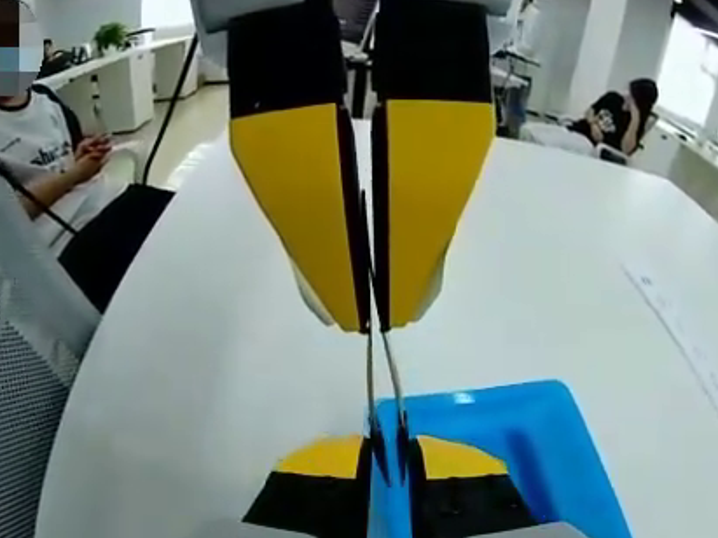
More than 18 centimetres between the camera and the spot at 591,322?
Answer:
Yes
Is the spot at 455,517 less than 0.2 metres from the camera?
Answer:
Yes
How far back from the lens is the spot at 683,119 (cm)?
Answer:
Approx. 314.6 centimetres
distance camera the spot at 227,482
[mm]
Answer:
Approx. 181 millimetres
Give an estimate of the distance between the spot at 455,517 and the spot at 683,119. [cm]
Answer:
Approx. 558.5 centimetres
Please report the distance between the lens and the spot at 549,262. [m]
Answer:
Approx. 0.378 metres
